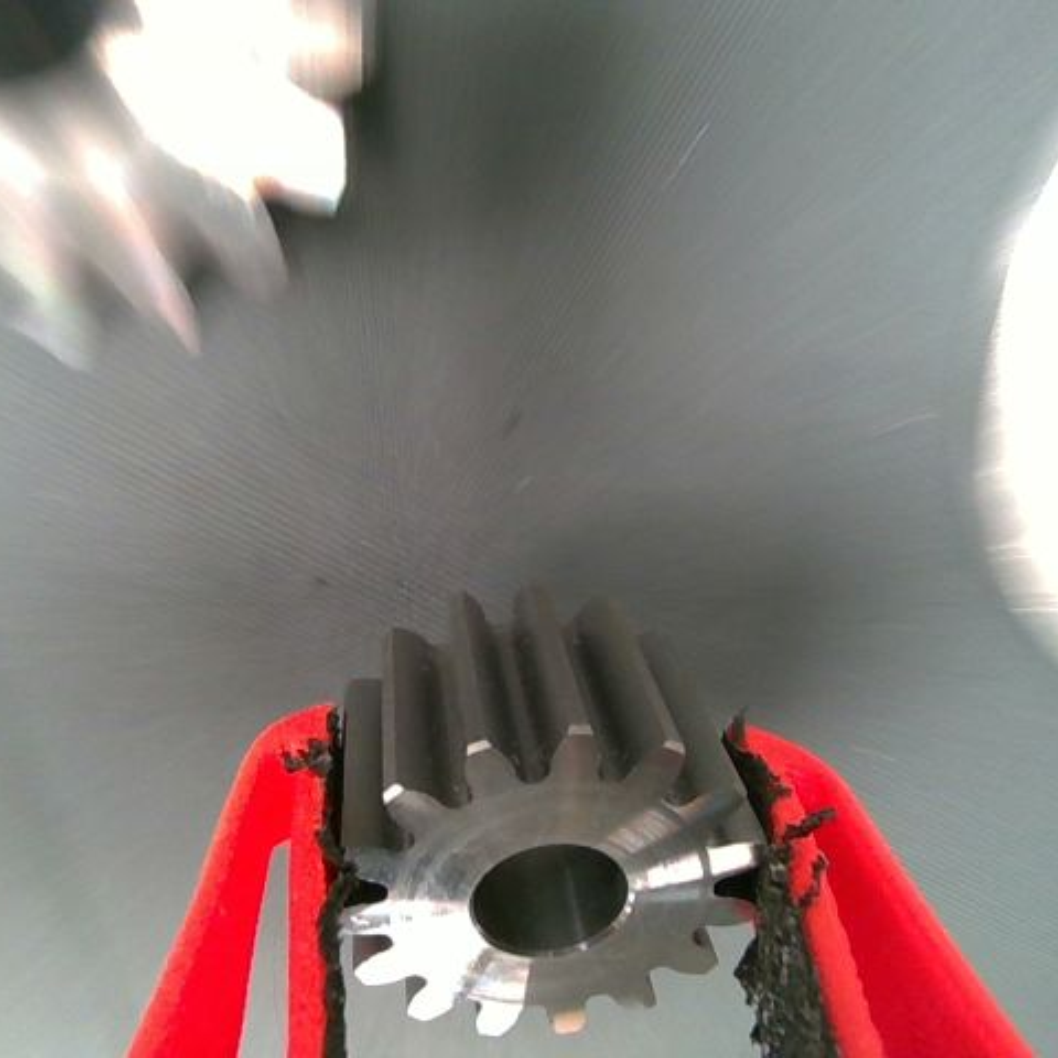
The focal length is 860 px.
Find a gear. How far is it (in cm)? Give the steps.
Location: (547, 814)
Edges: (342, 812), (750, 812)
Apparent size = 750 − 342 = 408 px
Physical size ≈ 3.8 cm
Distance from the camera = focal length × physical size / apparent size = 860 × 3.8 / 408 = 8.0 cm
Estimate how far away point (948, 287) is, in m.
0.109
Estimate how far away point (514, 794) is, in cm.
7.5
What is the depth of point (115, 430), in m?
0.113
